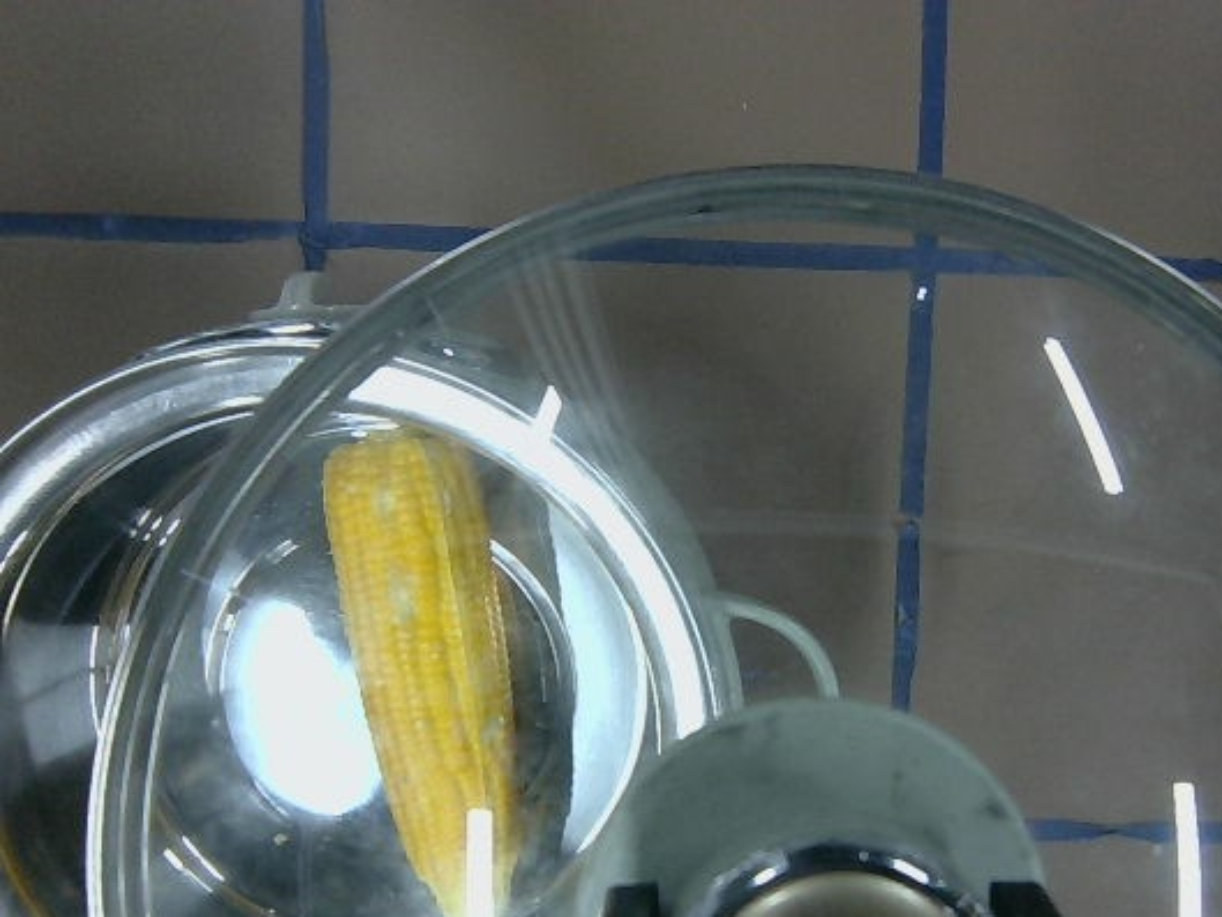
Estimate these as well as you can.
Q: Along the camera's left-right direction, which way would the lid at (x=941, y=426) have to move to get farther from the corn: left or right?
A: Right
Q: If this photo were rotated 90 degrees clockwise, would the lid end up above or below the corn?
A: Below
